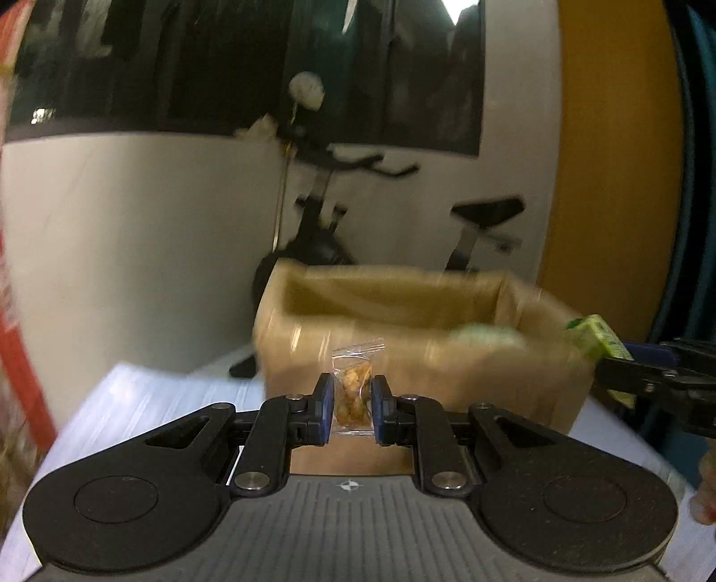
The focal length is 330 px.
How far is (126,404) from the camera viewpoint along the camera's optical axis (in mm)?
416

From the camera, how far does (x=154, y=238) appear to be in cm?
101.9

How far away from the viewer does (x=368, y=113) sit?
1.436 meters

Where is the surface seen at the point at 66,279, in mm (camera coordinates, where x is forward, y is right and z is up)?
(733, -870, 68)

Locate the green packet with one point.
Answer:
(600, 336)

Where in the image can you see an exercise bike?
(340, 215)

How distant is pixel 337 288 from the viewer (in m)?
0.398

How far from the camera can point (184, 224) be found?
1.129 meters

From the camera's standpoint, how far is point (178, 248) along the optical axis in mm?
1130

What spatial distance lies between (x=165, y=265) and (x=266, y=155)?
2.306 feet

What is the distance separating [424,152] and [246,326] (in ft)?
3.699

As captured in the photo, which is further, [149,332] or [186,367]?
[186,367]

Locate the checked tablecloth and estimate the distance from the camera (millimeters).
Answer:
(148,394), 452 millimeters

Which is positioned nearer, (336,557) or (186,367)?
(336,557)

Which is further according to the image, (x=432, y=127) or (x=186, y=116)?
(x=432, y=127)

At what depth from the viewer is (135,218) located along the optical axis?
929 mm

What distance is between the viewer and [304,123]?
5.060ft

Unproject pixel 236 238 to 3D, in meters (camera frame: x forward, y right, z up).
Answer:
(1.391, -0.508, 0.276)

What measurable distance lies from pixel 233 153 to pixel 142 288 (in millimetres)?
672

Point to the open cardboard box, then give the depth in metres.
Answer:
(403, 305), 0.416 metres

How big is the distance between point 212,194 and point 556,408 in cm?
132.7
